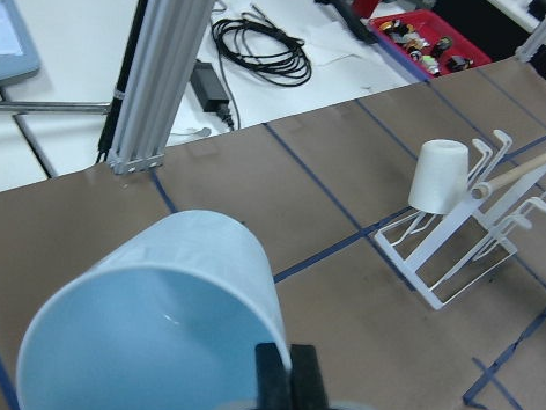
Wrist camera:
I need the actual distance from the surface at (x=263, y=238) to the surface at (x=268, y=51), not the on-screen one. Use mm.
It's about 580mm.
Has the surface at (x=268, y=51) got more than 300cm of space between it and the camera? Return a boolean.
False
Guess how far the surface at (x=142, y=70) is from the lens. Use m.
The depth is 0.550m.
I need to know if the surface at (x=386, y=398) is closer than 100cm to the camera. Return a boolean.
True
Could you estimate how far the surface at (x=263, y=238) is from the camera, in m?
Approximately 0.696m.
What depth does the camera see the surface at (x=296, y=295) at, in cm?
That's 65.8cm.
